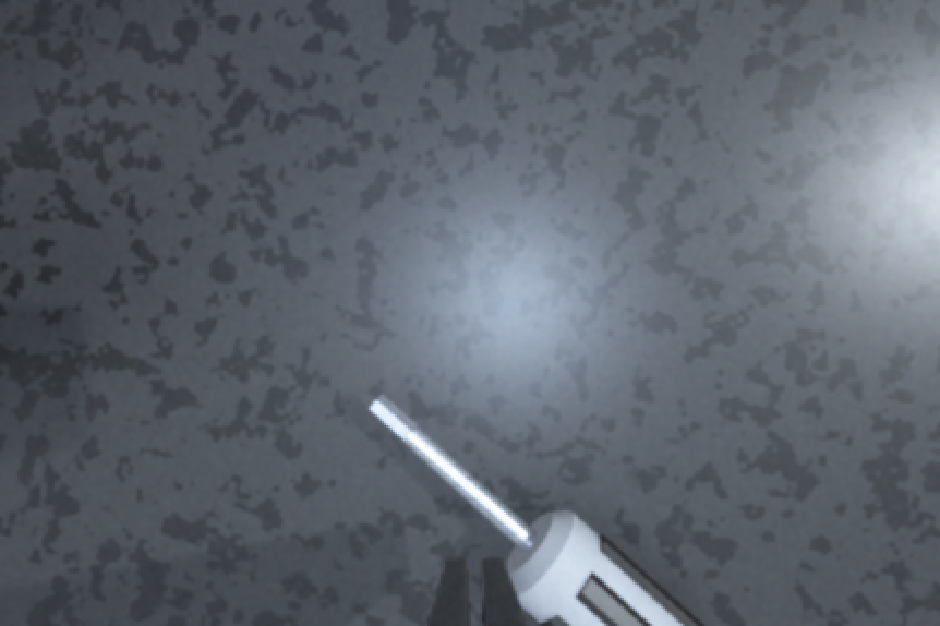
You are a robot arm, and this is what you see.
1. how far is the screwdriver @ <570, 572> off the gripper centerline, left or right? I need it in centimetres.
1.8 cm right
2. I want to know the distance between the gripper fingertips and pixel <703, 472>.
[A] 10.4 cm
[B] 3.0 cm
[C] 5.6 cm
[C]
